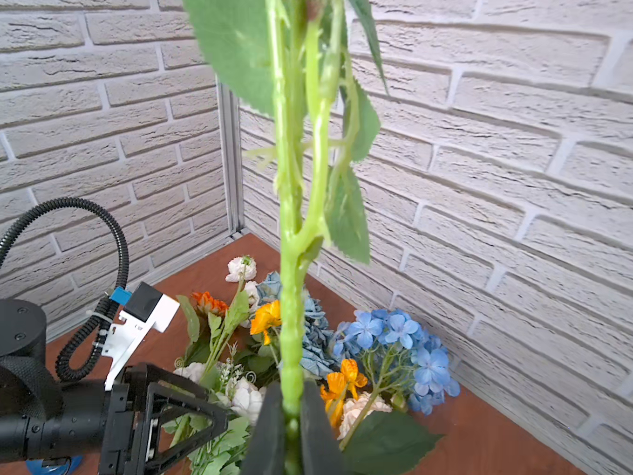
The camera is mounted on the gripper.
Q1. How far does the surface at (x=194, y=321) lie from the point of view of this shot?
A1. Approx. 54.0 cm

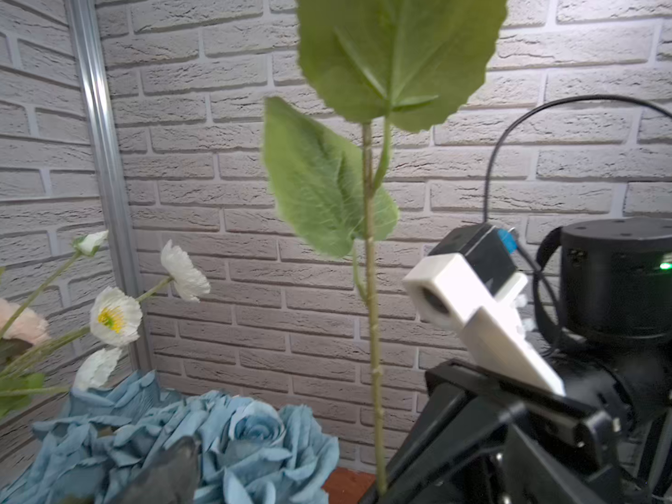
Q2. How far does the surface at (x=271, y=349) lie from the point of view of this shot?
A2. Approx. 66.1 cm

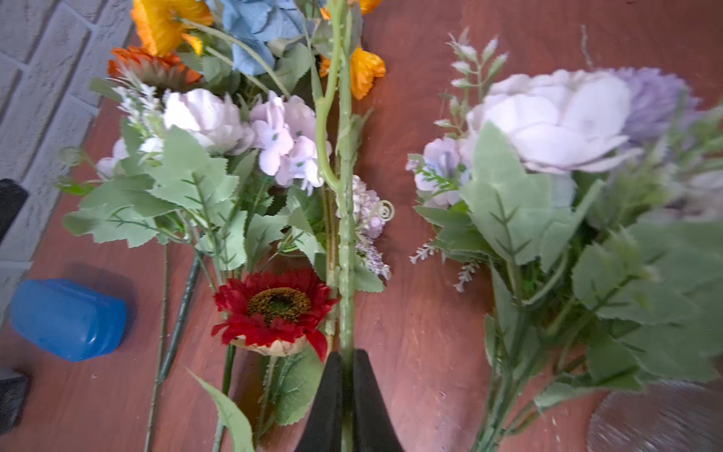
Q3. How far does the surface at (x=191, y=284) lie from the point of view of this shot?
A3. Approx. 25.4 cm

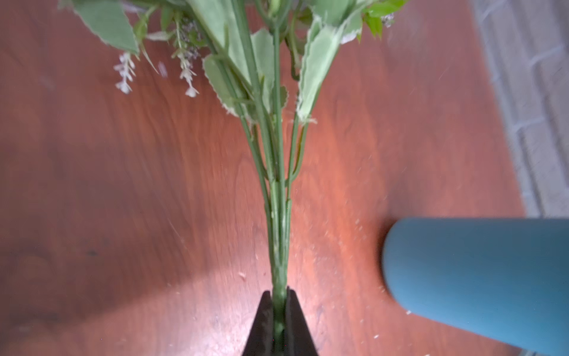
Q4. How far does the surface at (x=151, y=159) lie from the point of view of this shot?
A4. Approx. 14.3 cm

